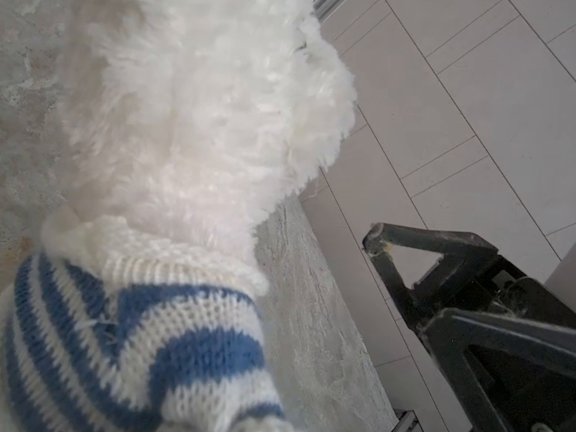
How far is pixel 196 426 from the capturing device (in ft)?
0.230

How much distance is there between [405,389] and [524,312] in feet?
1.902

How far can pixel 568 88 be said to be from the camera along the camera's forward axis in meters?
0.635

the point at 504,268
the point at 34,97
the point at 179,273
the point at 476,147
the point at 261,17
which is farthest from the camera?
the point at 476,147

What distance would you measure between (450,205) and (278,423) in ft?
2.253

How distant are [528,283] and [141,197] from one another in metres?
0.217

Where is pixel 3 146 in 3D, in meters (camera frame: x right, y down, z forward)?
(-0.264, -0.061, 0.293)

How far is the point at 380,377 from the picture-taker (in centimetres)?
75.2

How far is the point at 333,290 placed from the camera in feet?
2.278

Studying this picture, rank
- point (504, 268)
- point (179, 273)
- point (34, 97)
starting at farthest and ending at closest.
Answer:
point (34, 97)
point (504, 268)
point (179, 273)

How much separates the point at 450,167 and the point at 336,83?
0.620 m

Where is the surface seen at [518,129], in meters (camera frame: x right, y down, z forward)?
(0.349, -0.127, 0.662)

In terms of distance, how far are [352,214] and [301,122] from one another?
66.7 centimetres

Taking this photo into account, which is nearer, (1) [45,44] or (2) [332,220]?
(1) [45,44]

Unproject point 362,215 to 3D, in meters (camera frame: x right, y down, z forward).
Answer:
(0.139, 0.000, 0.776)

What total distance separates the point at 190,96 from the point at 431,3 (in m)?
0.753

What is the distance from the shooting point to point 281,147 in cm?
12.6

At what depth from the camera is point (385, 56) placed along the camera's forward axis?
759 mm

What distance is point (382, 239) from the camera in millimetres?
218

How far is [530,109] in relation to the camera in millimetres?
655

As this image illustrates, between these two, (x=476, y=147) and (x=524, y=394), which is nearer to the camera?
(x=524, y=394)

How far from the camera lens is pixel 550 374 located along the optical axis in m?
0.184

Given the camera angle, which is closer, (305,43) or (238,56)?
(238,56)
